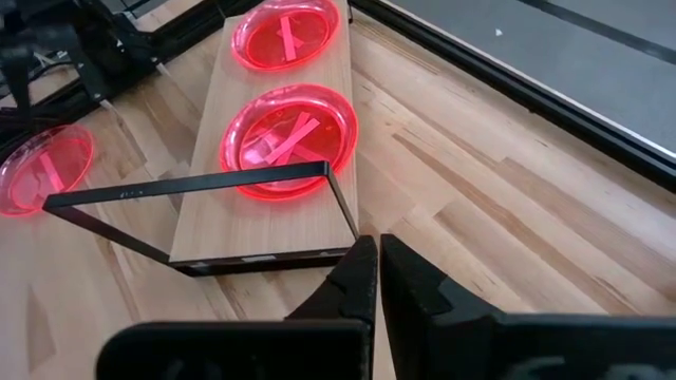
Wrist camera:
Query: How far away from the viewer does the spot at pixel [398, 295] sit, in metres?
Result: 0.077m
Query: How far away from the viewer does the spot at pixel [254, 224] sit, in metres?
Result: 0.353m
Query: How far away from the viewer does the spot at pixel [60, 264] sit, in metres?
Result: 0.430m
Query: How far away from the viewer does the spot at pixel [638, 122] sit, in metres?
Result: 1.349m
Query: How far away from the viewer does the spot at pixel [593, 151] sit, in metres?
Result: 0.371m
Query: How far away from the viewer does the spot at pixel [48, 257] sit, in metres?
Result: 0.439m
